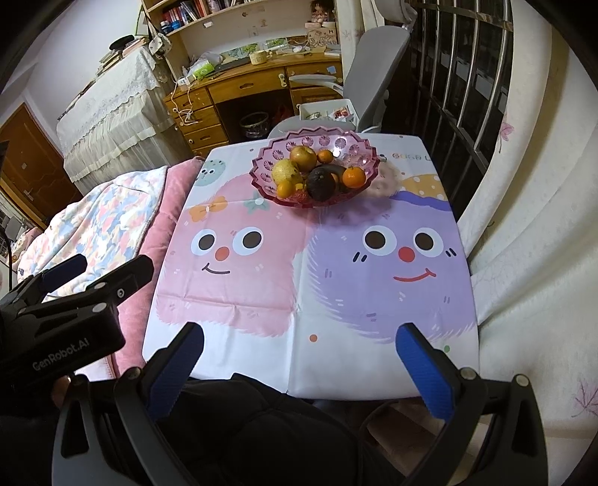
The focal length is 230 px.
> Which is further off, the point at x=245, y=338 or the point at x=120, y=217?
The point at x=120, y=217
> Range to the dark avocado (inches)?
Approx. 15.5 inches
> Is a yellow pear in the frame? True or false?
True
